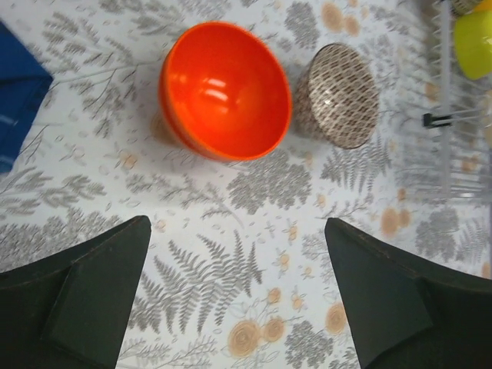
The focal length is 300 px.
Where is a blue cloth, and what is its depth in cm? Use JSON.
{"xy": [24, 81], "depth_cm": 22.1}
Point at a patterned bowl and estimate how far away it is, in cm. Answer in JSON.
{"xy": [337, 96], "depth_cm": 38.4}
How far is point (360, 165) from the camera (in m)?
0.43
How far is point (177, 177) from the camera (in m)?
0.29
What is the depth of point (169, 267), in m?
0.29
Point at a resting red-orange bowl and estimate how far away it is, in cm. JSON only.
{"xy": [224, 91], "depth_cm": 27.3}
